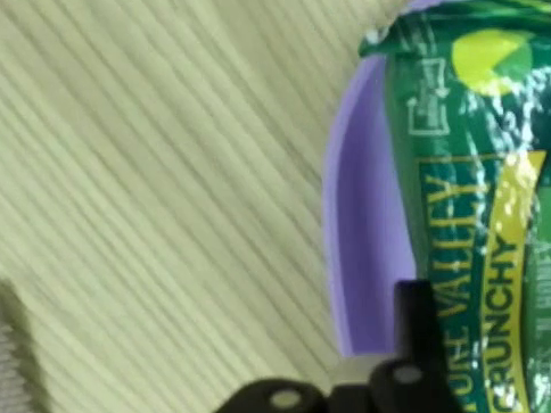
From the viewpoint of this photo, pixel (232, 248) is 244 millimeters away.
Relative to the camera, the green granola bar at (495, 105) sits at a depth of 143 millimeters.
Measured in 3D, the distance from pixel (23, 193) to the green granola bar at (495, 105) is 143 millimeters.
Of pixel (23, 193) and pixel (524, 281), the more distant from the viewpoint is pixel (23, 193).
